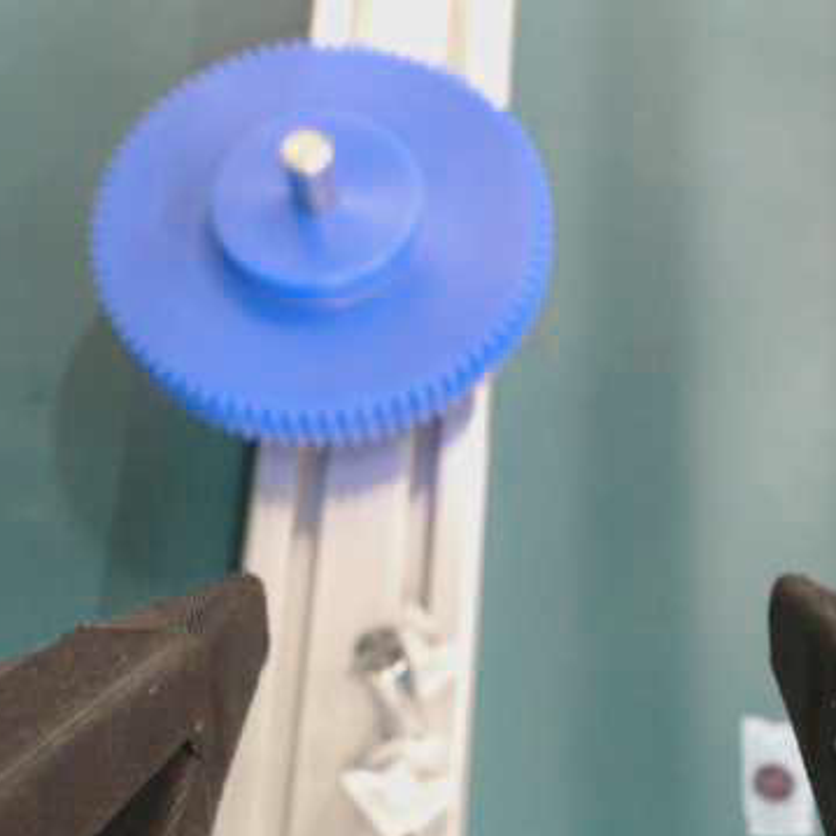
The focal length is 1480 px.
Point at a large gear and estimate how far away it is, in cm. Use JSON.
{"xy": [329, 315], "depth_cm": 37.3}
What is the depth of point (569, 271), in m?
0.441
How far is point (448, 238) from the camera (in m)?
0.379
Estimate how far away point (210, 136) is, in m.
0.386
